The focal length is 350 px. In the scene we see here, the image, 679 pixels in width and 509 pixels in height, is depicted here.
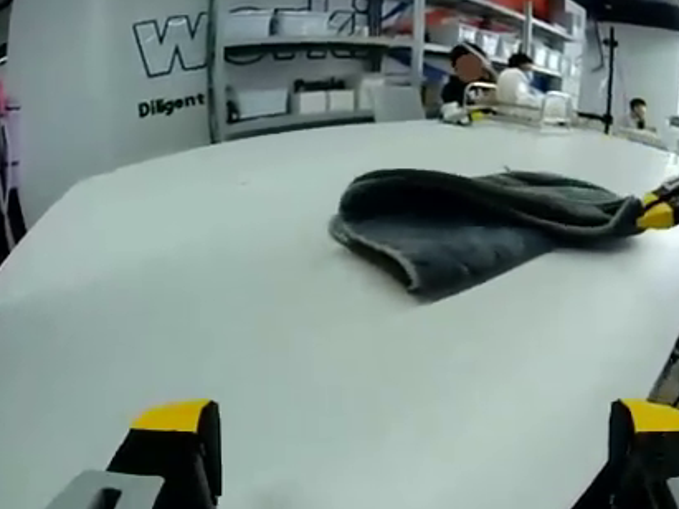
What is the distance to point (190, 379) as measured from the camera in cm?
19.5

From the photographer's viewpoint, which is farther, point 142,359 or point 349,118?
point 349,118

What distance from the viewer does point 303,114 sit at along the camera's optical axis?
2.414 metres

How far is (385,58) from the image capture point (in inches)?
113.10

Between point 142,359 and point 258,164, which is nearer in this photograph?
point 142,359

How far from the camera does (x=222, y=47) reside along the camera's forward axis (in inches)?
70.08

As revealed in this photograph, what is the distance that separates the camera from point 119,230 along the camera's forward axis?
17.17 inches

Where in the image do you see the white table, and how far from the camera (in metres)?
(208, 303), 0.268 metres

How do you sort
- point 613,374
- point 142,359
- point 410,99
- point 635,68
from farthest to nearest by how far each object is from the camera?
point 635,68
point 410,99
point 142,359
point 613,374

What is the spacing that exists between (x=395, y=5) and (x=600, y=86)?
12.294 ft

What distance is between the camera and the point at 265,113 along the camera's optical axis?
2.374 m

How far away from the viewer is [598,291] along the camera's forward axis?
0.234m

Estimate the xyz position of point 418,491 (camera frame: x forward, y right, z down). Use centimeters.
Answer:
(12.4, 2.9, 10.3)

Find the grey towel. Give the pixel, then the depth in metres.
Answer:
(465, 220), 0.321 metres

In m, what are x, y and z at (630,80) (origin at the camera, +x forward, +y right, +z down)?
(3.748, 4.611, -2.993)

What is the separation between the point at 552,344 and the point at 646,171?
90.1cm

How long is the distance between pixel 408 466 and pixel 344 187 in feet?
1.393

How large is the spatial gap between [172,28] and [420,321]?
2828mm

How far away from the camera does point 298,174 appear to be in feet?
1.982
